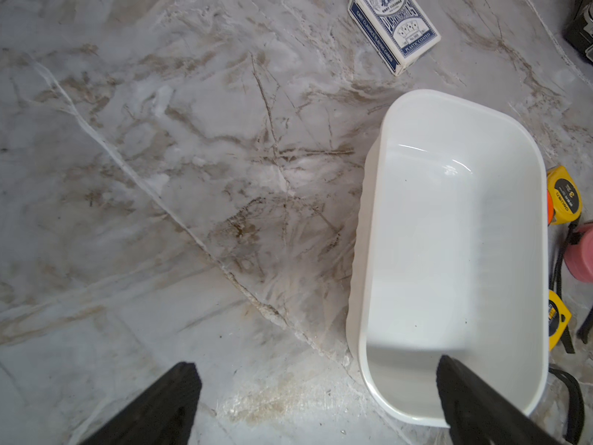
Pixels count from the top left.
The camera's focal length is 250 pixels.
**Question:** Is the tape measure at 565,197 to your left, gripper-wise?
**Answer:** No.

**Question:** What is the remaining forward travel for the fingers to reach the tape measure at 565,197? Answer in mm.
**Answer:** 207 millimetres.

